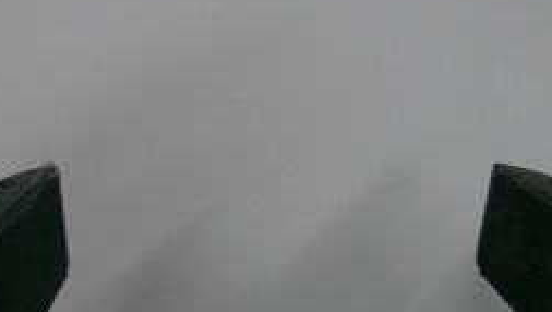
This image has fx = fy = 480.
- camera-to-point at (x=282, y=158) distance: 138 millimeters.
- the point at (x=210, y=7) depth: 168 millimeters.
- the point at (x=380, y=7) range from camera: 165 millimeters.
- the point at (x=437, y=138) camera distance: 140 millimeters.
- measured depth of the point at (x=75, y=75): 154 millimeters.
